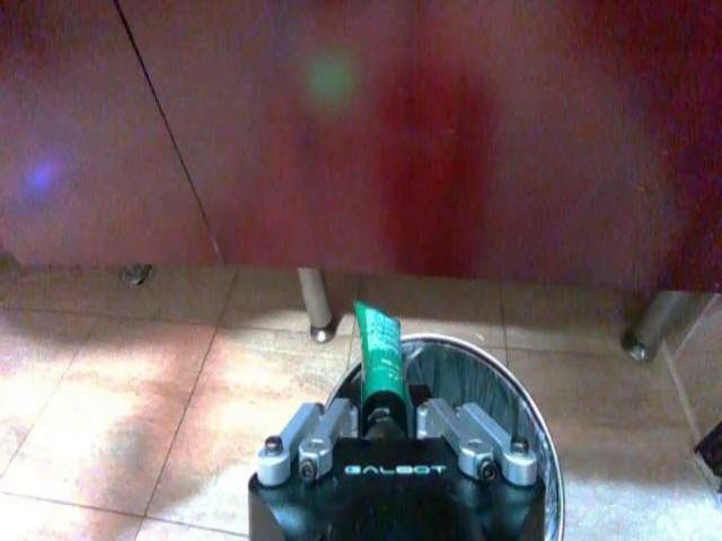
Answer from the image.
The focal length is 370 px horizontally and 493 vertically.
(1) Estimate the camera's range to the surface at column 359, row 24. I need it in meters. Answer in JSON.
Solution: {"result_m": 0.358}
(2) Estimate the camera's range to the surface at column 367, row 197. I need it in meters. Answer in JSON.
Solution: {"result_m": 0.479}
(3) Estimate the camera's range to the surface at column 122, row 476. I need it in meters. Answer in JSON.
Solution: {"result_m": 0.641}
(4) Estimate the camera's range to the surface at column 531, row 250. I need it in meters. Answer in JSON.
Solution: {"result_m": 0.484}
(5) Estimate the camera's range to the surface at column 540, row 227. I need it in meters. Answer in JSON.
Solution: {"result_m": 0.460}
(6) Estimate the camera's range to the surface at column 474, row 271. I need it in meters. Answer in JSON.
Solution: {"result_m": 0.522}
